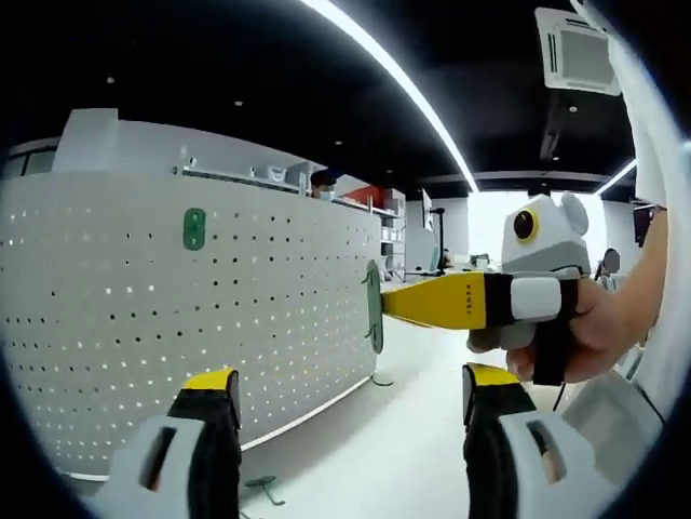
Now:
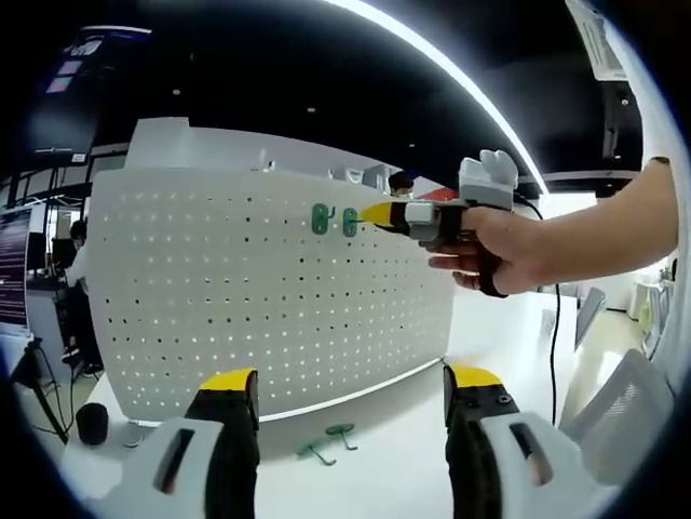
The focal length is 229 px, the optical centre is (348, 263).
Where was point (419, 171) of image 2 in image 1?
[344, 169]
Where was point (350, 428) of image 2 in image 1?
[271, 480]
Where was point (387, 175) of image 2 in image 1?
[310, 173]
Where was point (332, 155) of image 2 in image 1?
[256, 151]
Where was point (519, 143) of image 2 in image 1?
[451, 142]
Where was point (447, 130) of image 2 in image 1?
[377, 128]
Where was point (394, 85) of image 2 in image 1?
[327, 81]
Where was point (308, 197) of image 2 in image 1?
[179, 200]
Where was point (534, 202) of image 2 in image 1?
[462, 200]
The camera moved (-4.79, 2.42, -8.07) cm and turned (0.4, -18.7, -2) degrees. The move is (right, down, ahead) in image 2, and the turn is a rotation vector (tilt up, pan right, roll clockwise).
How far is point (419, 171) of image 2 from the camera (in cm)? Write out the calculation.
Match in image 1: (344, 169)
Lens distortion: too large to triangulate
Depth: about 379.8 cm
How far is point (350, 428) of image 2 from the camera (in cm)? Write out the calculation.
Match in image 1: (271, 480)
Lens distortion: too large to triangulate
Depth: about 28.1 cm
